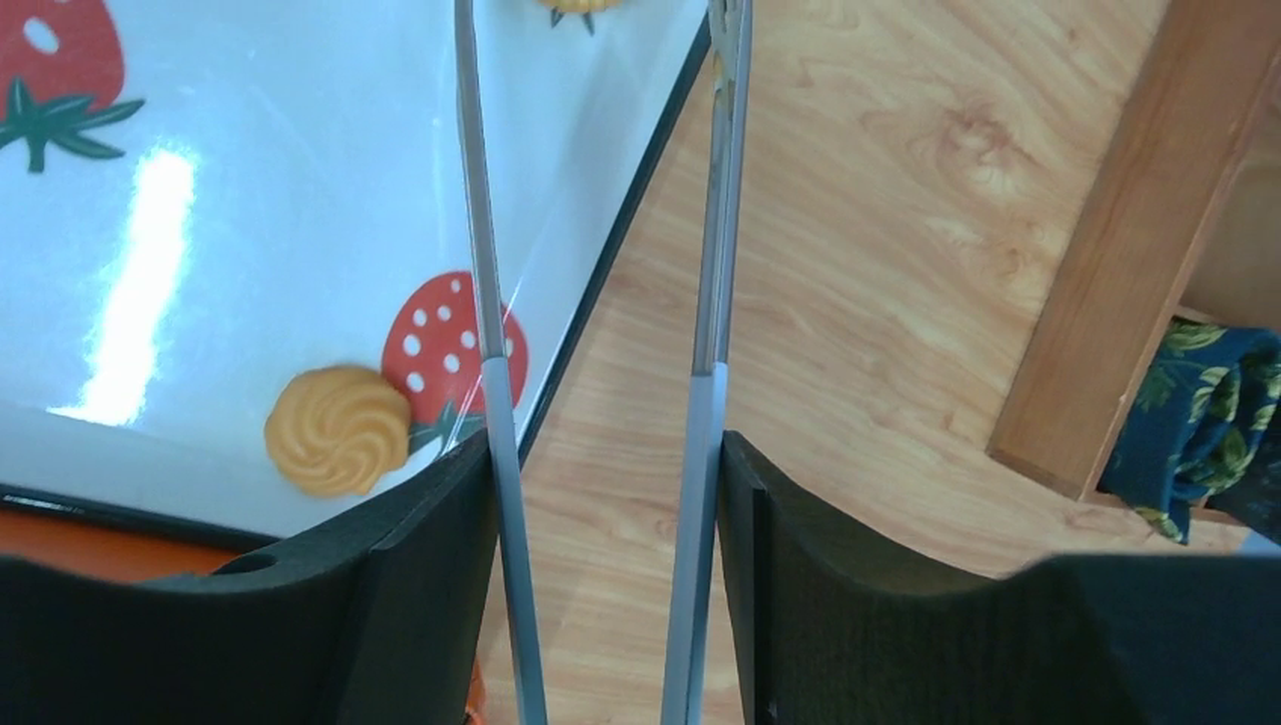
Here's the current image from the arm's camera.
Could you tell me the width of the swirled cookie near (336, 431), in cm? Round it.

4 cm

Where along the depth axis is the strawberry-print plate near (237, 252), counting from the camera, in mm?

180 mm

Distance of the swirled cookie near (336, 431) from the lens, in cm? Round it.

20 cm

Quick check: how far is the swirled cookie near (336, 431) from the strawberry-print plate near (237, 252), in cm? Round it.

6 cm

